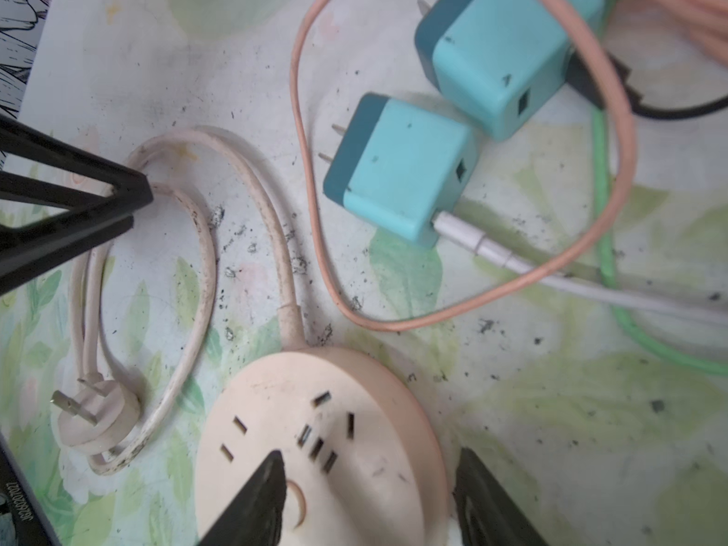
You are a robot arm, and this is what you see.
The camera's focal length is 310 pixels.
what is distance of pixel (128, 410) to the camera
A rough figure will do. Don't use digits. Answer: Seven inches
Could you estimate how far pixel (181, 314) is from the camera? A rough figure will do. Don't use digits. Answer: Eight inches
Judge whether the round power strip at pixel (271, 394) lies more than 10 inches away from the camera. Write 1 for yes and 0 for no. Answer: 0
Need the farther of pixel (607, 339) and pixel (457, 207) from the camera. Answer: Pixel (457, 207)
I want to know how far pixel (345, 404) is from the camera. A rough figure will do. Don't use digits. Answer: Four inches
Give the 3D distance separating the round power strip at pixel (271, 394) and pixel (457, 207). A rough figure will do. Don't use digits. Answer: Four inches
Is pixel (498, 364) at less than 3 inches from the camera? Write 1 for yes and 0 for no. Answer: 0
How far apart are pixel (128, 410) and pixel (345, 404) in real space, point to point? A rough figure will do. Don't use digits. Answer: Six inches
